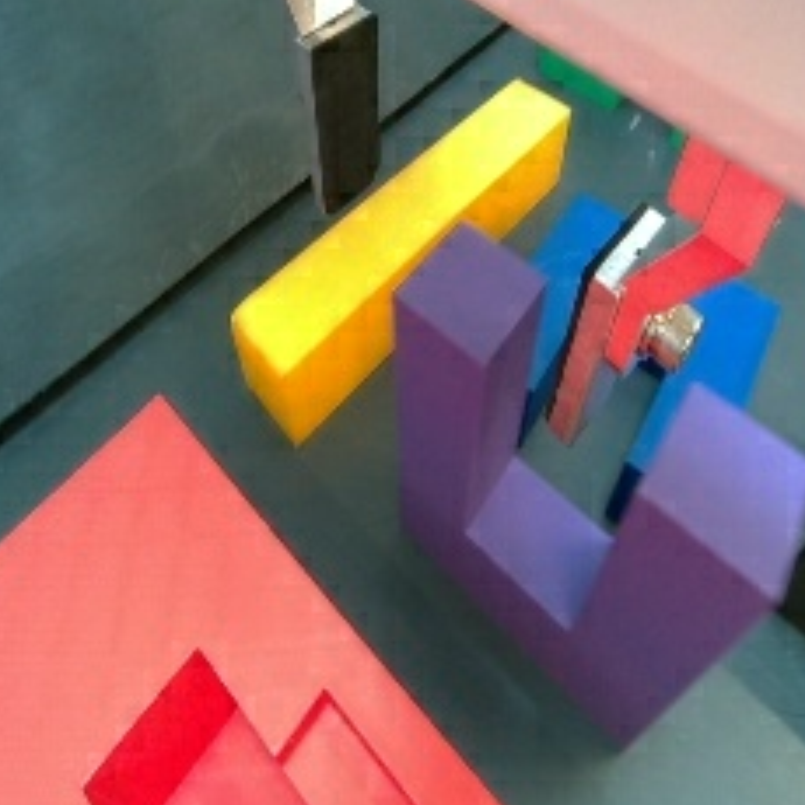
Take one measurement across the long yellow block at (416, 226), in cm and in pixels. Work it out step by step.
True size ≈ 19.9 cm
Edges: (253, 390), (547, 96)
Apparent size = √((547 - 253)² + (390 - 96)²) = 416 px
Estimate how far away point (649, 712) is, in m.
0.159
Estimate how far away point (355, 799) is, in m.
0.139
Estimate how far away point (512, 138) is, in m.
0.286
